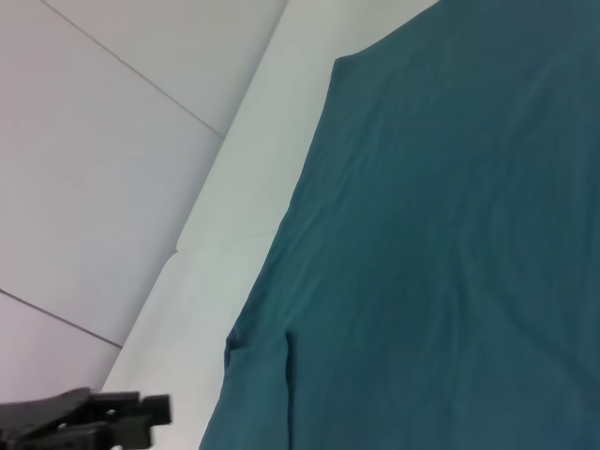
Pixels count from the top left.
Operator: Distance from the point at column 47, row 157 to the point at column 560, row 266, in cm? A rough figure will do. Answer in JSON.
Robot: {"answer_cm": 70}
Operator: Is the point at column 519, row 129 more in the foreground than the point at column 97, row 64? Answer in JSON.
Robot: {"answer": true}
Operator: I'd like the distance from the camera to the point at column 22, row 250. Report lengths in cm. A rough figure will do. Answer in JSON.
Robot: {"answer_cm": 78}
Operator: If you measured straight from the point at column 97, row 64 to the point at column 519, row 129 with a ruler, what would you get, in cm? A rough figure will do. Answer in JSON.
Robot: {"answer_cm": 65}
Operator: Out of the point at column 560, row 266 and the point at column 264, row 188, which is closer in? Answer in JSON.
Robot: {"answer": "point at column 560, row 266"}
